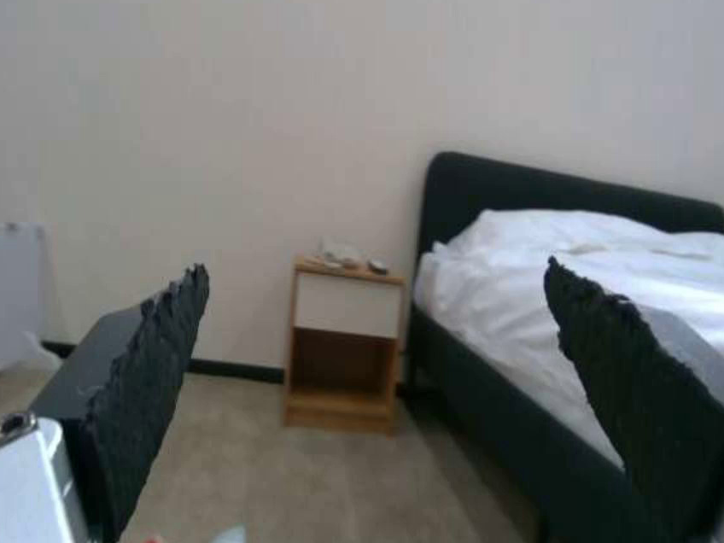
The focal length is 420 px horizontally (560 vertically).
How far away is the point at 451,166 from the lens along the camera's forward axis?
1749 millimetres

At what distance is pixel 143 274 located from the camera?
1.651 meters

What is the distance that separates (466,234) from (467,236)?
0.038 metres

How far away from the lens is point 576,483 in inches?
29.81

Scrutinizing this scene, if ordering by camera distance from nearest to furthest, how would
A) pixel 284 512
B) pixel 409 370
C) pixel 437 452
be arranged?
pixel 284 512 < pixel 437 452 < pixel 409 370

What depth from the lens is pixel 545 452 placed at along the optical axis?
848mm

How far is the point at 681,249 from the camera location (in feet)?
4.704

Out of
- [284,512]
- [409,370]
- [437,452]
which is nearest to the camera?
[284,512]

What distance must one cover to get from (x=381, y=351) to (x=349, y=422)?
0.768ft

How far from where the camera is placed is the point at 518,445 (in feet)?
3.121

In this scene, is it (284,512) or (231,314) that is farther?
(231,314)

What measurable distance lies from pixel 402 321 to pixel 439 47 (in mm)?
874

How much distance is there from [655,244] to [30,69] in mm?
2309

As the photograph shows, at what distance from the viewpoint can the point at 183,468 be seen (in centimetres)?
112.0

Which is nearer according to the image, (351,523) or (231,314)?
(351,523)

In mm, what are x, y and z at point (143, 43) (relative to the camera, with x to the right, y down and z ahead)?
(-842, -659, 1574)

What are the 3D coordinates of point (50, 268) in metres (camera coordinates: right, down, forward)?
(-1.243, -0.009, 1.600)

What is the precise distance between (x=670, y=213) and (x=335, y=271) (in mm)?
1613

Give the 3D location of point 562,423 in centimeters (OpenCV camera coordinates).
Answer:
(38.3, 21.8, 80.3)

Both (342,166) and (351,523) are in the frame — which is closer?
(351,523)

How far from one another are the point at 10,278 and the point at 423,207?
5.102 feet

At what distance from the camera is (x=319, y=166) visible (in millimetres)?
1717

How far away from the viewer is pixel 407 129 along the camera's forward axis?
5.771ft
